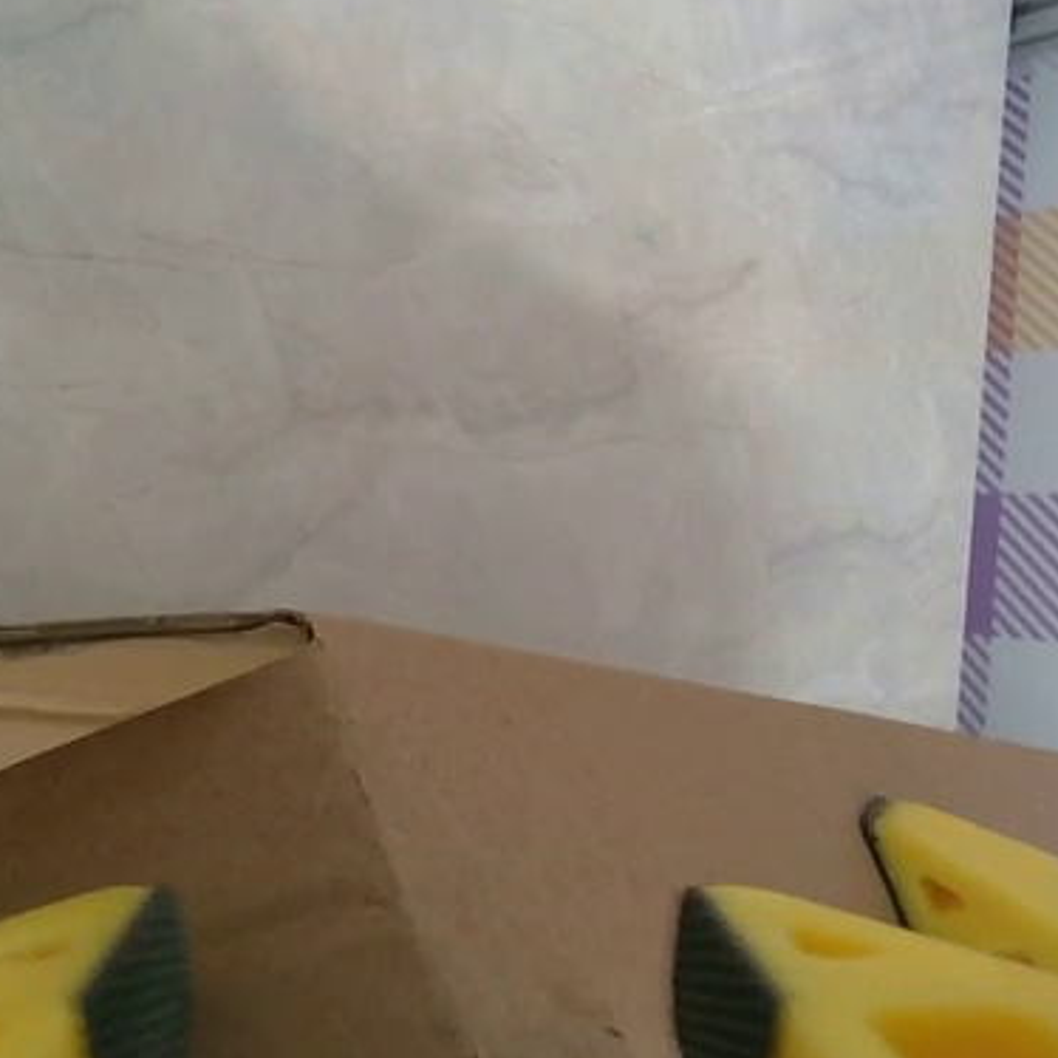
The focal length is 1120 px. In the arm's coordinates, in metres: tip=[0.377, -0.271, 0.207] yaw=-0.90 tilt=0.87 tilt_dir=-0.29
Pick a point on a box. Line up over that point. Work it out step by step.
Box: pixel (428, 844)
Spot straight below the gripper: (398, 934)
Offset right in the image ≈ 0.009 m
Offset up in the image ≈ 0.005 m
Image right, in the arm's axes = (cos(yaw), sin(yaw)) = (cos(-0.90), sin(-0.90)) = (0.622, -0.783)
Image up, in the arm's axes = (-sin(yaw), cos(yaw)) = (0.783, 0.622)
Move = offset right * image right + offset up * image up = 0.009 * (0.622, -0.783) + 0.005 * (0.783, 0.622) = (0.010, -0.004) m
New position = tip + move = (0.377, -0.271) + (0.010, -0.004) = (0.387, -0.275) m
Length of the move = sqrt(0.010^2 + (-0.004)^2) = 0.011 m
Lined up before moving (within 0.02 m)? 0.011 < 0.02, so yes
